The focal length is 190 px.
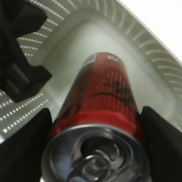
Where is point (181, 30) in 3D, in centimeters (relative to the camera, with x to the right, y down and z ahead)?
(12.9, -8.6, 26.0)

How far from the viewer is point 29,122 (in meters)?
0.099

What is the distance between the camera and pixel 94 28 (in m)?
0.257

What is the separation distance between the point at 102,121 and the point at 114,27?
19.7 centimetres

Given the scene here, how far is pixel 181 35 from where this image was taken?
26.1 centimetres

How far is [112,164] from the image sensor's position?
0.301 ft

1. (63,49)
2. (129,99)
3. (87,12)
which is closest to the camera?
(129,99)

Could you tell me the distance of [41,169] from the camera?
9.9 centimetres

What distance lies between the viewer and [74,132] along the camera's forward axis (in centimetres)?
8.7

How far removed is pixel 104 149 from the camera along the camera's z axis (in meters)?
0.091

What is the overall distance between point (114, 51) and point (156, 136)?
0.618 ft

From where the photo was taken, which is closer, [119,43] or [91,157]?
[91,157]

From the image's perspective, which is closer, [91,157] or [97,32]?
[91,157]

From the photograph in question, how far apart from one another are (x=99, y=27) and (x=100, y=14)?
16mm

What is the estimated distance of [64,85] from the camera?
0.287 meters

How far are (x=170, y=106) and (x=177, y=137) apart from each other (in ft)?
0.696

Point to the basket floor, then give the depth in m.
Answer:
(146, 80), 0.274 m

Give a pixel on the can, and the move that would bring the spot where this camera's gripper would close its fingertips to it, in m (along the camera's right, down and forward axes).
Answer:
(101,113), offset (0.001, -0.010, -0.031)

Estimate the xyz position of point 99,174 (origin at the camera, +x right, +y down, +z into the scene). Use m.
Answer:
(0.004, 0.040, 0.090)
